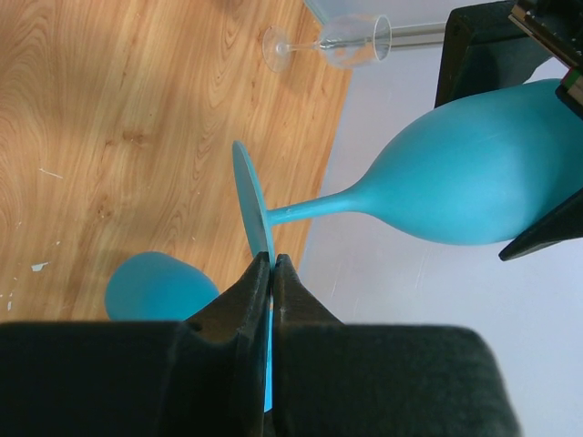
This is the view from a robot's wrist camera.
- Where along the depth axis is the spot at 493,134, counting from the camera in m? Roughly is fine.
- 0.16 m
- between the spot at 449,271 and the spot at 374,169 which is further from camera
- the spot at 449,271
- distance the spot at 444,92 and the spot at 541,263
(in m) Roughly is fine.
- 0.46 m
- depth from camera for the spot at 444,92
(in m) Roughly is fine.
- 0.20 m
